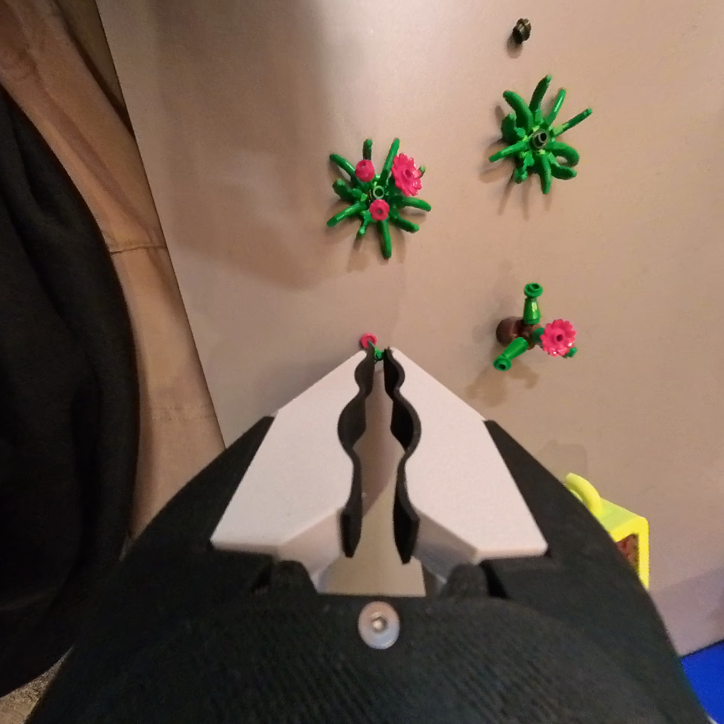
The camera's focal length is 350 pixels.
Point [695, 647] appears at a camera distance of 0.227 m.
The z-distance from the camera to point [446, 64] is 0.153 m.
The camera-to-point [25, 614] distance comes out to 0.151 m.
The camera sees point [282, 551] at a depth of 0.062 m.
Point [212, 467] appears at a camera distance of 0.081 m.
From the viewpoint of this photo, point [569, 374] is 0.183 m away.
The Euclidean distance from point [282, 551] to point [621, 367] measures 0.204 m.
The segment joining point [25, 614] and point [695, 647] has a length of 0.403 m.
